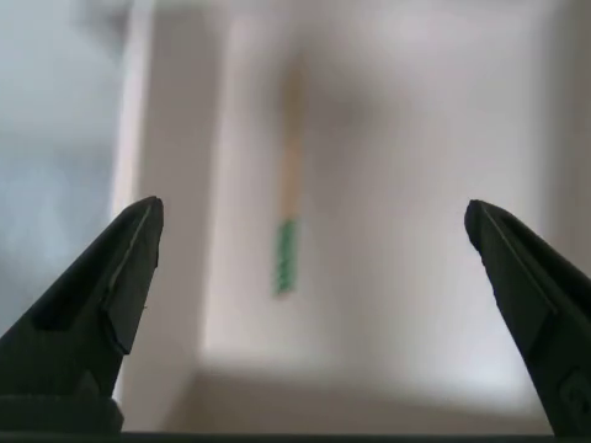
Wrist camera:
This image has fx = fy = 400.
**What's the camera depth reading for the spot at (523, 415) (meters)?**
about 0.362 metres

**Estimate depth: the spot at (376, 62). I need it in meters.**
about 0.393 metres

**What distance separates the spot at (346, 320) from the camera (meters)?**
about 0.399 metres

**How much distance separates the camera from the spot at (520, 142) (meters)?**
about 0.373 metres

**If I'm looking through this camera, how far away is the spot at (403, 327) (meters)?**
about 0.389 metres

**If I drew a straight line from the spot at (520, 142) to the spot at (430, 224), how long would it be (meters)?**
about 0.110 metres

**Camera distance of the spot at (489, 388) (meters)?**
about 0.370 metres

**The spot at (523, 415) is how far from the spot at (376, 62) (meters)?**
about 0.355 metres

